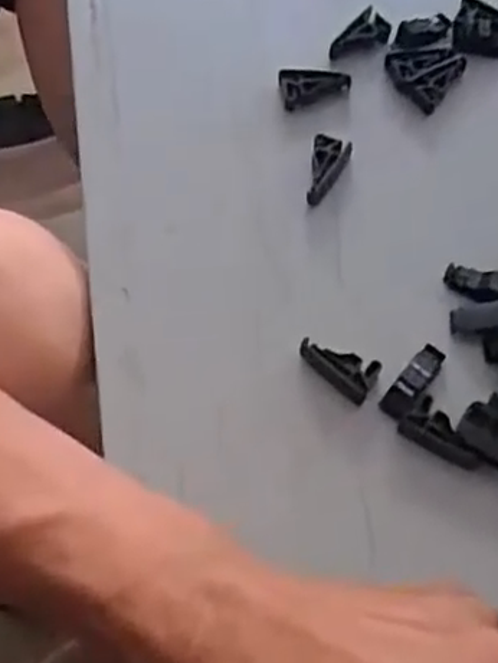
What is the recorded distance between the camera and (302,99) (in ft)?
1.190

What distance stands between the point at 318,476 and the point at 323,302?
0.207 feet

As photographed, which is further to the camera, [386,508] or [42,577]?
[386,508]

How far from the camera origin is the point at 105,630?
0.759ft

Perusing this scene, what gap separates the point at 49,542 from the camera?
0.234 meters

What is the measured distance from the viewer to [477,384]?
1.054 ft

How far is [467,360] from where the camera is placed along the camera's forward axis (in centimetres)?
32.5

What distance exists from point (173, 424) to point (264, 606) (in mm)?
94

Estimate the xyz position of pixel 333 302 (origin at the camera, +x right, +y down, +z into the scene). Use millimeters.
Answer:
(31, -11, 325)

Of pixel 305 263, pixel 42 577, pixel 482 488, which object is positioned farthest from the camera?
pixel 305 263

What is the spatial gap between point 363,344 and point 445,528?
2.73 inches

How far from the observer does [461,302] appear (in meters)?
0.327

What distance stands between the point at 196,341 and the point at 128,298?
30 millimetres

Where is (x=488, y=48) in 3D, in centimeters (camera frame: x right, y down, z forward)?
(10.5, -12.5, 37.7)

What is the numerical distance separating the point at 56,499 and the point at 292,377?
0.105 metres

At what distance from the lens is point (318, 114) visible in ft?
1.182

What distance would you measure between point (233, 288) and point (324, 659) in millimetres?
149

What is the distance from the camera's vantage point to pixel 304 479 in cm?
31.0

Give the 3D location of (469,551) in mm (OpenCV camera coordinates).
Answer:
(75, 75, 300)

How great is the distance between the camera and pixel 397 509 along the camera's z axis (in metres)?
0.304

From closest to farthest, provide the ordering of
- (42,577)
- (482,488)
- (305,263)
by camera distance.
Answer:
(42,577)
(482,488)
(305,263)

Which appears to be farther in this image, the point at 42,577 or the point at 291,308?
the point at 291,308

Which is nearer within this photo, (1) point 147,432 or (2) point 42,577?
(2) point 42,577
